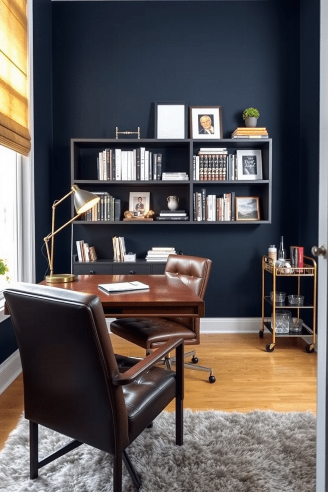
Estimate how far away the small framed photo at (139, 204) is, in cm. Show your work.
Opposite edges: (139, 191), (139, 216)
True size ≈ 24.1 cm
Size in the image = 216 − 191 = 25 px
Focal length ≈ 400 px
Distance from the camera = focal length × true size / size in the image = 400 × 24.1 / 25 = 385.6 cm
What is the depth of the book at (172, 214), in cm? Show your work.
Opposite edges: (159, 214), (186, 214)
True size ≈ 25.4 cm
Size in the image = 186 − 159 = 27 px
Distance from the camera = focal length × true size / size in the image = 400 × 25.4 / 27 = 376.3 cm
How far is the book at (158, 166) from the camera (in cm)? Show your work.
Opposite edges: (159, 153), (158, 180)
True size ≈ 24.3 cm
Size in the image = √((159 − 158)² + (180 − 153)²) = 27 px
Distance from the camera = focal length × true size / size in the image = 400 × 24.3 / 27 = 360.0 cm
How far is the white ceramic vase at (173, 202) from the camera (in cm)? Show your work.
Opposite edges: (172, 195), (172, 210)
True size ≈ 14.4 cm
Size in the image = 210 − 195 = 15 px
Distance from the camera = focal length × true size / size in the image = 400 × 14.4 / 15 = 384.0 cm
